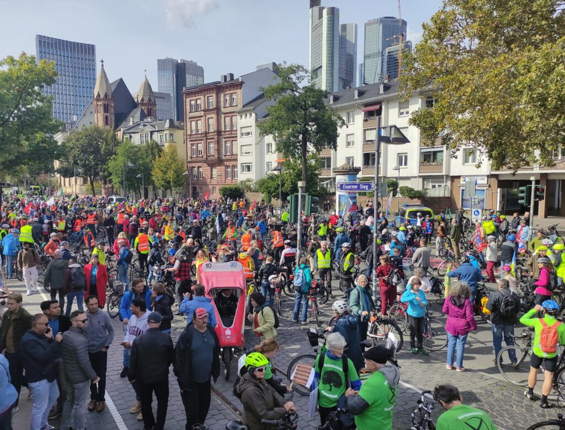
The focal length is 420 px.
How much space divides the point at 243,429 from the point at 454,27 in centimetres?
1688

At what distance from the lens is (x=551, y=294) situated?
9.62 metres

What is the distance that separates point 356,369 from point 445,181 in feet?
128

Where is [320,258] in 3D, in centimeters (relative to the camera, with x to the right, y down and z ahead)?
(111, 128, 1227)

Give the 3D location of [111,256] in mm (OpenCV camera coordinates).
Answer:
(-6928, 1684, 16969)

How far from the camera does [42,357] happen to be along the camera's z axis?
525 cm

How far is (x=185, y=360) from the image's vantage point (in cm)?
539

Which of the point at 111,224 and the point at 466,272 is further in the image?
the point at 111,224

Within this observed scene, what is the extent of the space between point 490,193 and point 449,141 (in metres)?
23.7

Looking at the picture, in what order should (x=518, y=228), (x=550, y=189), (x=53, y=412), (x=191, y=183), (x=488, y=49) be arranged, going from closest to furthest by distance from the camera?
(x=53, y=412)
(x=488, y=49)
(x=518, y=228)
(x=550, y=189)
(x=191, y=183)

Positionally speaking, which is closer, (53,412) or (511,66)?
(53,412)

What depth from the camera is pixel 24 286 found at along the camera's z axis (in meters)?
14.1

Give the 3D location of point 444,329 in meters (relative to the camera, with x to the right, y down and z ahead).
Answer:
(3.85, 2.74, 9.98)

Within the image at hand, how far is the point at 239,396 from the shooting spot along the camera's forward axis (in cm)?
438

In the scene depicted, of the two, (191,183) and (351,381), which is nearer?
(351,381)

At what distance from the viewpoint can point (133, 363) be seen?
212 inches

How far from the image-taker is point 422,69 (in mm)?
17297

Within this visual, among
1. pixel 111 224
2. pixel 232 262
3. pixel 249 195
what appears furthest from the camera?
pixel 249 195

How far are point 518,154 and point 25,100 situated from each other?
88.5ft

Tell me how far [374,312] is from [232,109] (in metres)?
54.1

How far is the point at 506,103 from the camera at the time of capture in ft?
43.0

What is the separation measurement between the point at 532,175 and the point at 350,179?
20159mm

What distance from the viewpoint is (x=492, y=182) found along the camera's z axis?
39.1 m
